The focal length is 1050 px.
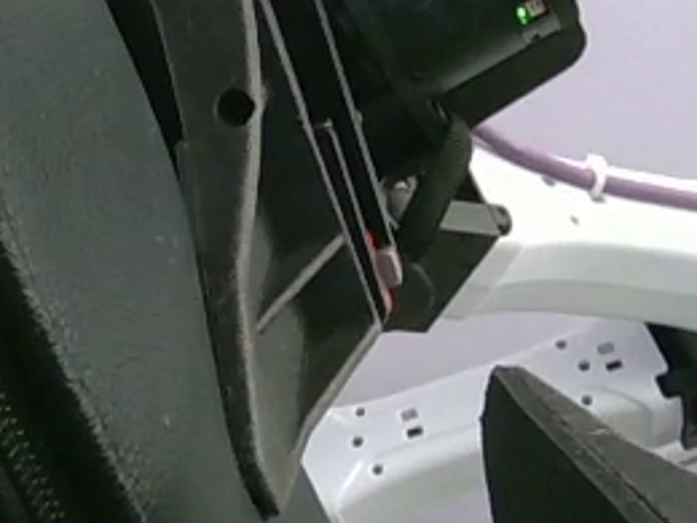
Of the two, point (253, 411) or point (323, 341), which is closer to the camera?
point (253, 411)

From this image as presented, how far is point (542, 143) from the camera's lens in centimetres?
80.3

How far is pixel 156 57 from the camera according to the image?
0.715ft

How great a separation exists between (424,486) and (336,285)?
0.305 metres

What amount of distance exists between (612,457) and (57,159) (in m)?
0.069

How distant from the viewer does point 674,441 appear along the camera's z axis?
522 millimetres

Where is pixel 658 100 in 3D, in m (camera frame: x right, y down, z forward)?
(0.225, -0.118, 0.788)

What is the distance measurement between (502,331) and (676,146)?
198mm

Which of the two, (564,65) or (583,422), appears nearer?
(583,422)

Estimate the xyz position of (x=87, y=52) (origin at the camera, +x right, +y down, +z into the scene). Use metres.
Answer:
(-0.039, -0.031, 0.154)

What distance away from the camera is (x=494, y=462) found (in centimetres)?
14.3

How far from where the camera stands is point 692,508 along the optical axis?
3.75 inches

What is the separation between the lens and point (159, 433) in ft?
0.421

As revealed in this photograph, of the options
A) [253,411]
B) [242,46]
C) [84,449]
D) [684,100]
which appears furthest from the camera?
[684,100]

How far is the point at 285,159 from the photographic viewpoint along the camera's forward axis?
0.768 feet

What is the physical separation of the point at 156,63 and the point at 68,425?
13.0 centimetres

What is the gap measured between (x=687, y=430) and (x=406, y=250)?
9.01 inches

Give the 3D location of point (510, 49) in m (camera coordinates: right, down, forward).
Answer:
(0.047, -0.062, 0.314)

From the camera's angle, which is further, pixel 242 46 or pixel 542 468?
pixel 242 46

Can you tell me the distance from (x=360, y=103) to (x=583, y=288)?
0.148 m

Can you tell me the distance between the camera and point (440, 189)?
343 millimetres

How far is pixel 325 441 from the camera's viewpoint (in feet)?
1.781

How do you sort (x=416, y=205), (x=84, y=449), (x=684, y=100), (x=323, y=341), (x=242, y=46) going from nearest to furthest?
(x=84, y=449)
(x=242, y=46)
(x=323, y=341)
(x=416, y=205)
(x=684, y=100)
